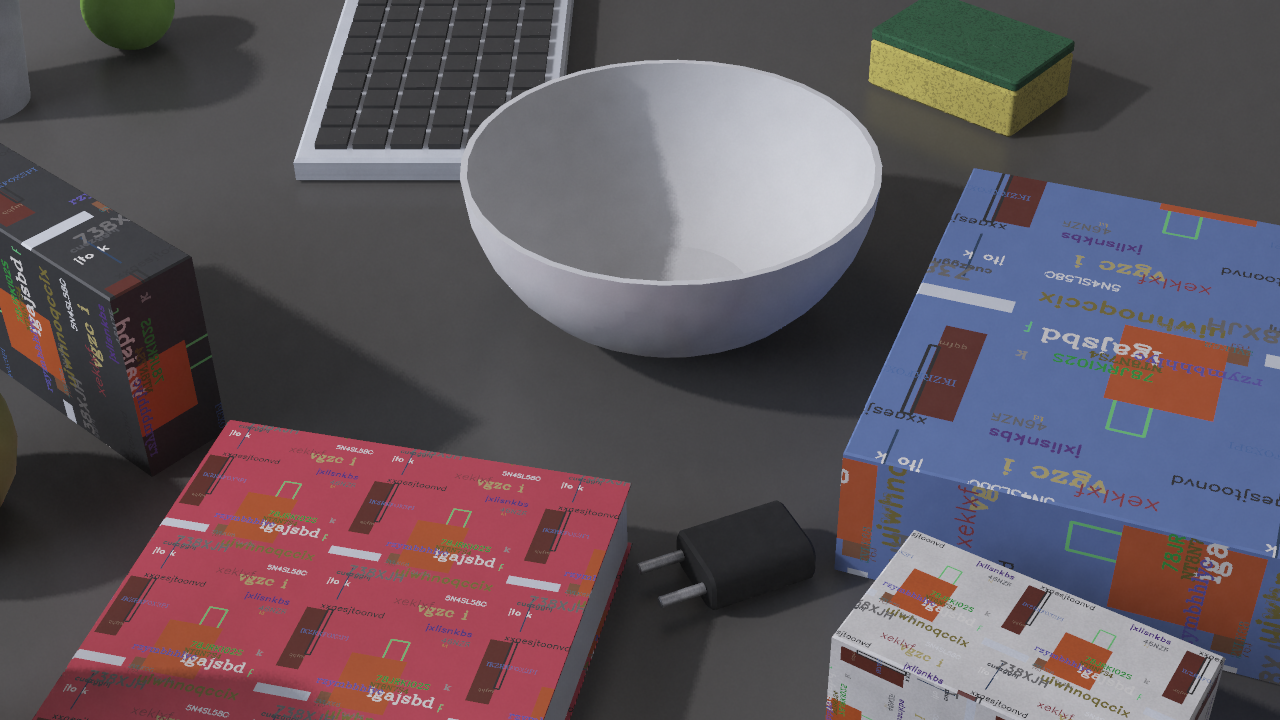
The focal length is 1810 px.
From the lens, the sponge at (971, 63) is about 93 cm away.
Looking through the camera, the plug at (739, 557) is about 67 cm away.
Of the spot at pixel (297, 534) and the bowl at (671, 202), the shallower in depth is the spot at pixel (297, 534).
The camera sees the spot at pixel (1274, 213) at a depth of 87 cm.
The distance between the camera and the spot at pixel (397, 134) comes out to 91 cm.
The camera sees the spot at pixel (877, 229) at a depth of 87 cm.
The depth of the spot at pixel (851, 653) is 59 cm.
